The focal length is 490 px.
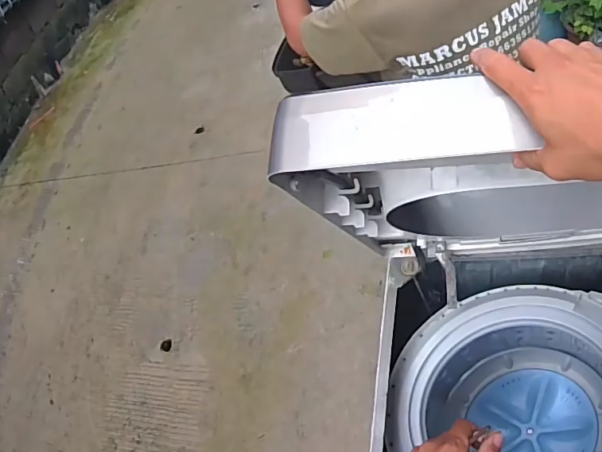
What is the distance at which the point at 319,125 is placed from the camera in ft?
1.313

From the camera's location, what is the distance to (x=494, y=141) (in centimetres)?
36.0

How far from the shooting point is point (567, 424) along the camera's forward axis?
1010mm

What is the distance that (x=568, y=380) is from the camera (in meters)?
1.041

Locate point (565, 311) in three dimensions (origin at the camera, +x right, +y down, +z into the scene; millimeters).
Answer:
(442, 162, 756)

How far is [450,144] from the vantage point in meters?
0.372

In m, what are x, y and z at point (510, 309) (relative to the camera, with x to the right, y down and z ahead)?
(0.359, 0.156, 0.806)

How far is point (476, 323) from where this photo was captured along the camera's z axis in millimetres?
820

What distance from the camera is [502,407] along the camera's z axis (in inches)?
43.29

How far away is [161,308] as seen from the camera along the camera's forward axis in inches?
78.32

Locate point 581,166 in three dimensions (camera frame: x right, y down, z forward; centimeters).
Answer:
(17.8, -3.5, 27.6)

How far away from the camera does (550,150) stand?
0.959 feet
